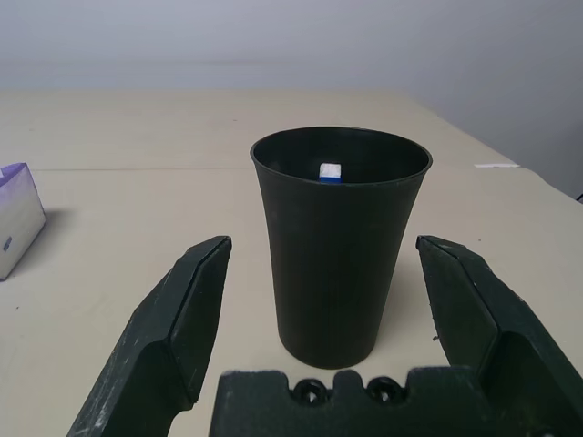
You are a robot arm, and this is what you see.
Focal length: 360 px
Operator: which is nearer, the spot at 259,277 or the spot at 311,93
Robot: the spot at 259,277
Operator: Is the distance from the camera to the spot at 371,181 greater than the distance to the spot at 236,190? (yes/no)
Robot: no
Operator: Is the spot at 322,235 more than 300mm from where the picture was taken? (yes/no)
Robot: no
